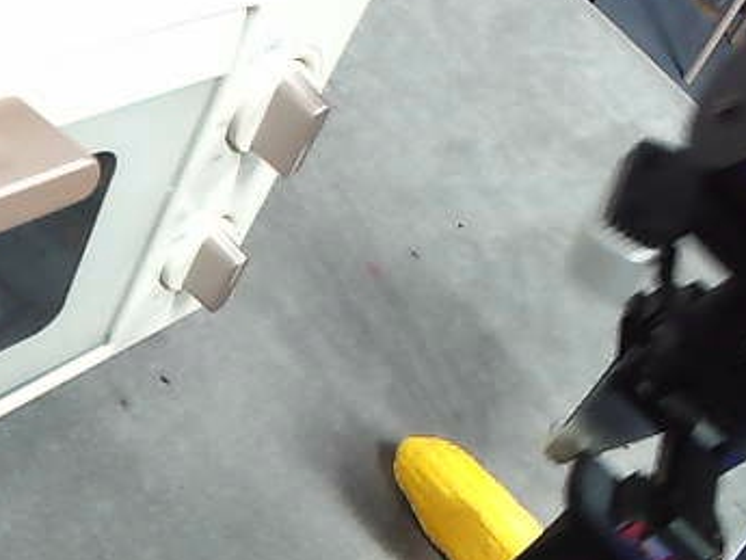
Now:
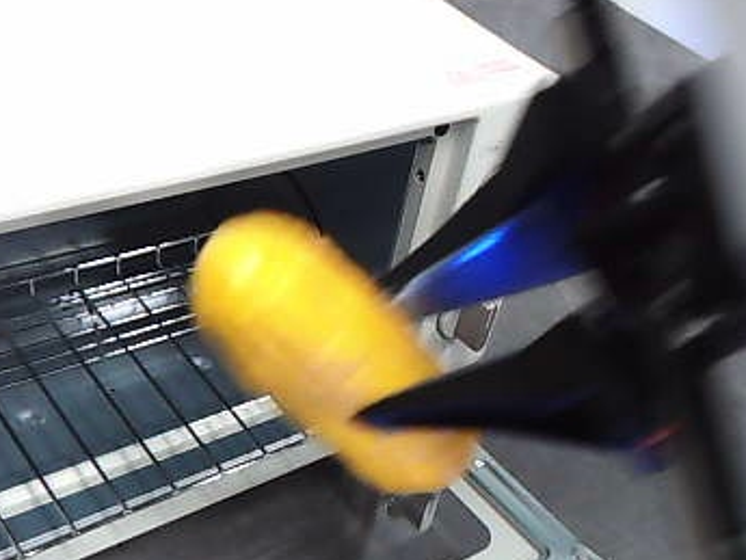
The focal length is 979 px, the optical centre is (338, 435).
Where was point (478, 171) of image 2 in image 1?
[230, 95]
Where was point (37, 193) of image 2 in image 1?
out of view
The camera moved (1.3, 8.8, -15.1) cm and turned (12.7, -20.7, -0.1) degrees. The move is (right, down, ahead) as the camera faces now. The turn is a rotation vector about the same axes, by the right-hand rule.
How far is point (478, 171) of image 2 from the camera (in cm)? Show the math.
Same point in image 1: (230, 95)
Lens distortion: small
With the camera's turn undone = (230, 95) rotated by (-12.7, 20.7, 0.1) degrees = (588, 321)
Shift in y = 321 - 171 = 150 px
Pixels from centre = 321 - 435 = -114 px
Depth = (focal length × move down - pixels from centre × move ahead) / shift = (979 × 8.8 - (-114) × (-15.1)) / 150 = (8615.2 - 1721.4) / 150 = 6893.8 / 150 = 46.0 cm
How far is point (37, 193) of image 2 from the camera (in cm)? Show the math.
Same point in image 1: out of view, so can't triangulate
Depth by eye ≈ 33.3 cm
